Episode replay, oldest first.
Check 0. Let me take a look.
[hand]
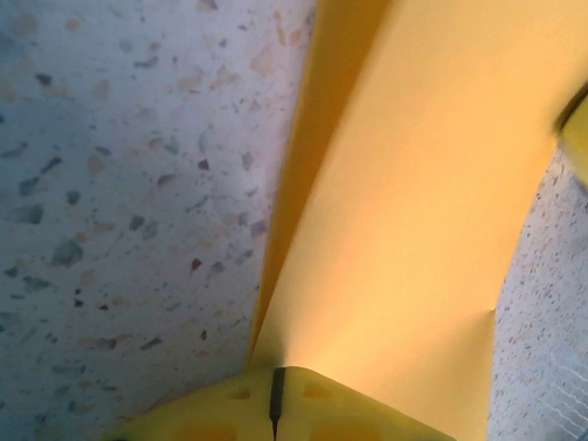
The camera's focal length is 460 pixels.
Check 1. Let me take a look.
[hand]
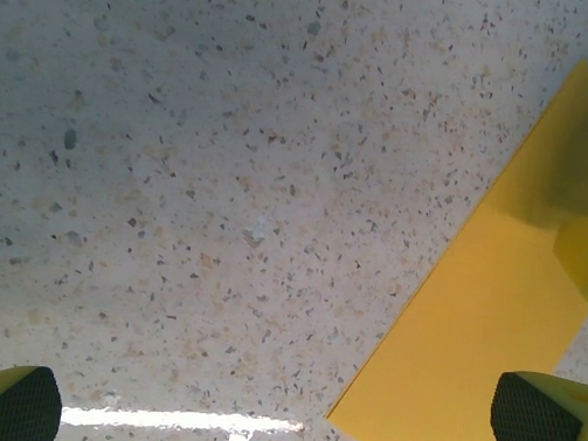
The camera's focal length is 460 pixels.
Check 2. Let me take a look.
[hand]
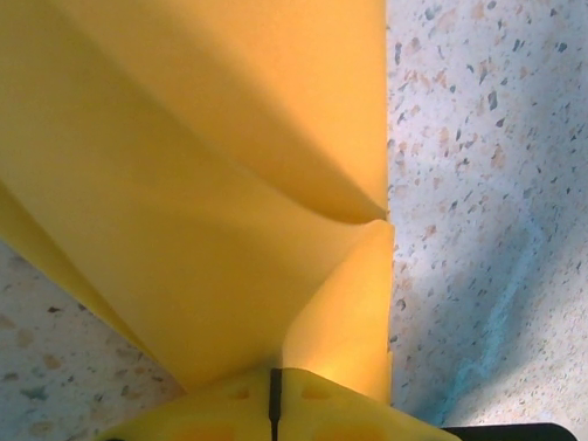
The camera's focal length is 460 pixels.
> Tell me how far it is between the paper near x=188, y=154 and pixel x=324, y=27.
I get 2.9 cm.
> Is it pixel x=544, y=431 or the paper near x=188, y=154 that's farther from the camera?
Pixel x=544, y=431 lies farther out.
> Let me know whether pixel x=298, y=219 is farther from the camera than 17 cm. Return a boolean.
False
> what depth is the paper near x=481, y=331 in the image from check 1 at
Looks like 20.4 cm.
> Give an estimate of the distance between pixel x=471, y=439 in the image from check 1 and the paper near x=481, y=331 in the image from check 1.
Best guess: 5.2 cm.
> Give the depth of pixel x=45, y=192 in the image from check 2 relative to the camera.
The camera is 5.3 cm from pixel x=45, y=192 in the image from check 2.
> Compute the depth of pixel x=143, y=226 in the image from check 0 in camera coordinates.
Roughly 6.0 cm.
